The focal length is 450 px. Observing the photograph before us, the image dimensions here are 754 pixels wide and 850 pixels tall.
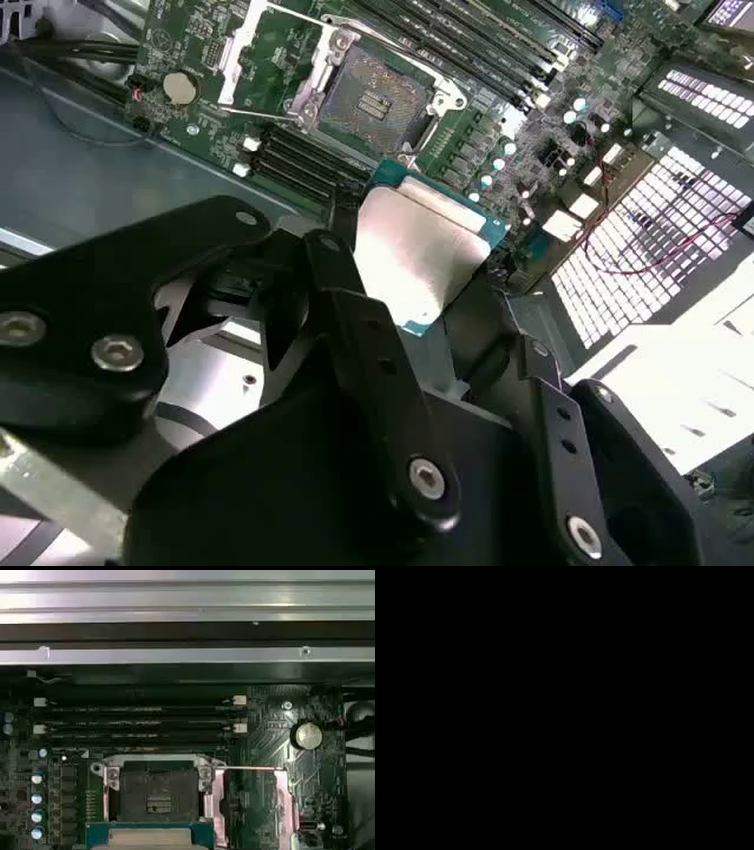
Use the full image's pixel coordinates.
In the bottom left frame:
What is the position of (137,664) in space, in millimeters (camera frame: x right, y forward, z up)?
(-23, 200, 20)

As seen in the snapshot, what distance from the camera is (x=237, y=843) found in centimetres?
34.4

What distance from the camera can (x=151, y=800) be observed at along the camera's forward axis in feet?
1.102

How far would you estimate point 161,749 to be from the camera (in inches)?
13.40

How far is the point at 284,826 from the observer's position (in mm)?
349

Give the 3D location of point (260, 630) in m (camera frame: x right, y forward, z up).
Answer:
(0.031, 0.200, 0.035)

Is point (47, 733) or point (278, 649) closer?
point (278, 649)

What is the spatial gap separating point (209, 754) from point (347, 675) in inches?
4.35

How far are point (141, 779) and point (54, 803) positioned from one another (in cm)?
6.9

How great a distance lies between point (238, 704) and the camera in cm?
33.5

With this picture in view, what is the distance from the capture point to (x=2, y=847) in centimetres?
32.0

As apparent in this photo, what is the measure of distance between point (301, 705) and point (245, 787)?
0.253ft

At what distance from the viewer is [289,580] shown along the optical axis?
37.9 centimetres

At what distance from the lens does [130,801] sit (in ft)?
1.094

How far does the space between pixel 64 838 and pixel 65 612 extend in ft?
0.591

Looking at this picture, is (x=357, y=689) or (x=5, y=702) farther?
(x=357, y=689)

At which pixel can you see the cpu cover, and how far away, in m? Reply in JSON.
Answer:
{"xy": [257, 811], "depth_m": 0.348}

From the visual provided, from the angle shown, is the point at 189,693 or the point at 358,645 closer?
the point at 358,645
